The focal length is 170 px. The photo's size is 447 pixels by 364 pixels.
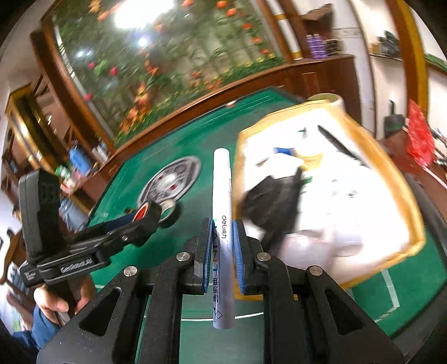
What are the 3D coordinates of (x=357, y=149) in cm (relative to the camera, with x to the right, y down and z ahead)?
(18.7, -4.7, 18.0)

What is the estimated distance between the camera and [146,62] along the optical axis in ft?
3.383

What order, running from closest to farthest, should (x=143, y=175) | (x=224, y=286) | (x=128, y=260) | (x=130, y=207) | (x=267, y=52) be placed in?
1. (x=224, y=286)
2. (x=128, y=260)
3. (x=130, y=207)
4. (x=143, y=175)
5. (x=267, y=52)

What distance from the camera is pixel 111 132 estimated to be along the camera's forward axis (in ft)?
4.493

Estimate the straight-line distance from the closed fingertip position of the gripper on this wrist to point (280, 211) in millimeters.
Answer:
73

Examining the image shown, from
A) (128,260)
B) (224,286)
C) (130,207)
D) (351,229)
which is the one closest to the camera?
(224,286)

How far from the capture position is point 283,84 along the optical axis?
1.156 m

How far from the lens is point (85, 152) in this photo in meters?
1.410

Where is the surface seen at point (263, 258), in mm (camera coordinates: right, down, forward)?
(21, 37, 80)

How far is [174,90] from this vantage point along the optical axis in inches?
48.57

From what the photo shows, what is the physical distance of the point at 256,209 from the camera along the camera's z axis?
18.6 centimetres

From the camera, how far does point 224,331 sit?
12.9 centimetres

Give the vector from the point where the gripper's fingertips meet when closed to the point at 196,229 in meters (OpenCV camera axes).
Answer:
(-0.040, 0.033, 0.123)

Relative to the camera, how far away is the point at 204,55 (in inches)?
42.79

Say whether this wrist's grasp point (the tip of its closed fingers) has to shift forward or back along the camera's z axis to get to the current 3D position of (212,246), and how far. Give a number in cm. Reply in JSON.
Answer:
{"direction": "back", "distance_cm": 2.0}

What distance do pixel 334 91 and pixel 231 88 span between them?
0.853m

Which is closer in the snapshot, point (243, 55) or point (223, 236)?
point (223, 236)

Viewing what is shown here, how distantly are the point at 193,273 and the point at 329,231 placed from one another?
0.416 feet

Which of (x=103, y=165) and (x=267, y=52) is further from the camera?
(x=103, y=165)

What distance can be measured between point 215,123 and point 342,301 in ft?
1.892

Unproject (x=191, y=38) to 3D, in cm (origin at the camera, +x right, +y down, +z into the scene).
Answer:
(-23.0, -112.0, 98.0)

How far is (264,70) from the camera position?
3.651ft

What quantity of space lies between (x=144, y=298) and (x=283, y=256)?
0.370 feet

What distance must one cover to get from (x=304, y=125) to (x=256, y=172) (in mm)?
112

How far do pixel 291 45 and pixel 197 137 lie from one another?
4.316 feet

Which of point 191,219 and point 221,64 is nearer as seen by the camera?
point 191,219

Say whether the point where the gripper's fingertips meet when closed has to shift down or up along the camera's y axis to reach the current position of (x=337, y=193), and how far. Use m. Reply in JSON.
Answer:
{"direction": "up", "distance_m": 0.026}
